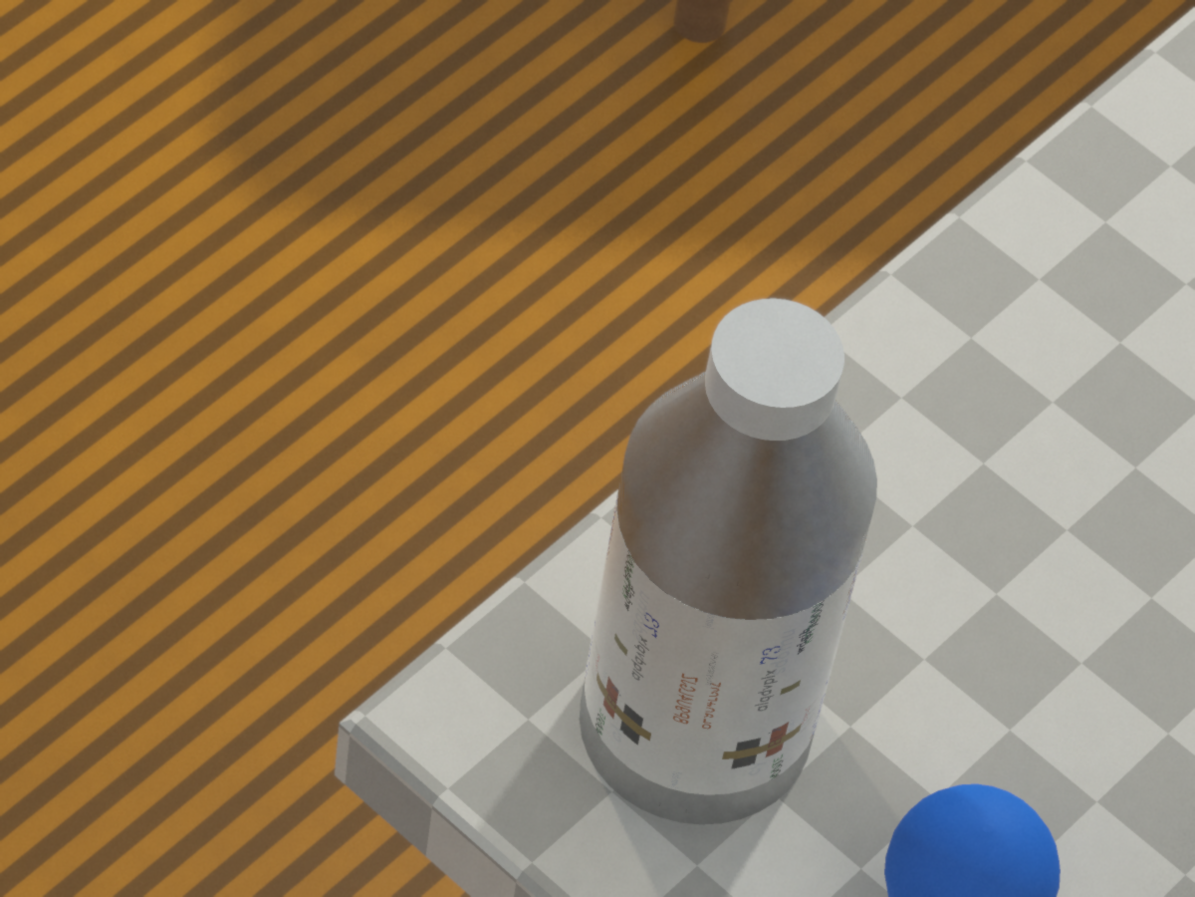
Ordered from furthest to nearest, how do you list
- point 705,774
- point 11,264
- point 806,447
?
point 11,264 > point 705,774 > point 806,447

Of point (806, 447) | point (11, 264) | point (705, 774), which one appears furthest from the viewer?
point (11, 264)

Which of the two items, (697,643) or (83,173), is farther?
(83,173)

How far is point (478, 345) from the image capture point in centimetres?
219.7

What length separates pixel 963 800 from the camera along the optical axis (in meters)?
1.063

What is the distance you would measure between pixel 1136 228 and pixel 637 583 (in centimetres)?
25.3

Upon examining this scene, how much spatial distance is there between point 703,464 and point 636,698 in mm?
88

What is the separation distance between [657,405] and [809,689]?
86 mm

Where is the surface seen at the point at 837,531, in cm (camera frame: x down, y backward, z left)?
(1.9, -101.0, -5.5)

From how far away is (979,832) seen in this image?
3.464 feet

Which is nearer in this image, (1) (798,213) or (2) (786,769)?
(2) (786,769)

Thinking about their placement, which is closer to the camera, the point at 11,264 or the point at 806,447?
the point at 806,447

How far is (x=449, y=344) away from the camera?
2.196 meters

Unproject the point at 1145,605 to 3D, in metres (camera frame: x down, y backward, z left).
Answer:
(0.041, -1.149, -0.143)

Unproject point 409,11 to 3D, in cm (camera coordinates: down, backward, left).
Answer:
(-23.0, -231.6, 9.9)

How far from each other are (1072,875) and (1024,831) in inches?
1.84

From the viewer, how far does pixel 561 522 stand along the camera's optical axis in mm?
2142

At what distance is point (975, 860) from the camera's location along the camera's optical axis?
3.455 ft

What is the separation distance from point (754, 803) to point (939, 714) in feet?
0.194

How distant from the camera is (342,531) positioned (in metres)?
2.127

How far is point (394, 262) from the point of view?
2.222 meters

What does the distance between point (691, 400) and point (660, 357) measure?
1.200 m

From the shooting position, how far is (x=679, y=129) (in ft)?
7.508
